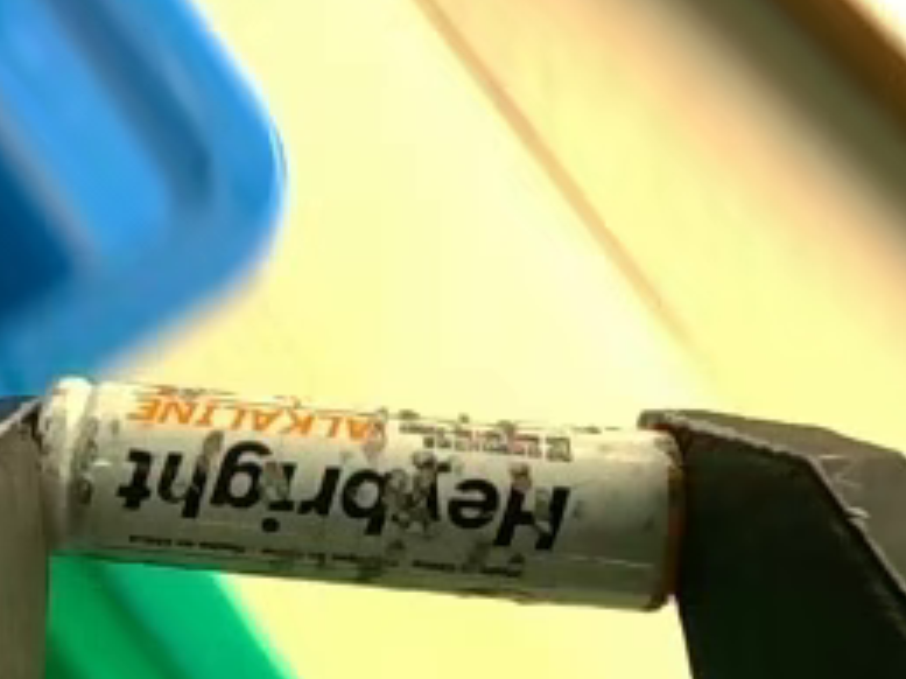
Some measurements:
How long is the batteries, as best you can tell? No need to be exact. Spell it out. forty-seven millimetres
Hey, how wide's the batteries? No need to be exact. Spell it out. thirteen millimetres
